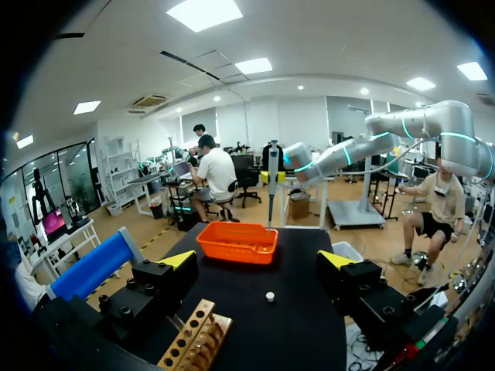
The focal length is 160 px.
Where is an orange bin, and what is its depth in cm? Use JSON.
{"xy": [246, 250], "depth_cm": 53.1}
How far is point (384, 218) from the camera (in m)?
1.891
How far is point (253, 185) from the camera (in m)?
3.045
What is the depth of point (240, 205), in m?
3.038
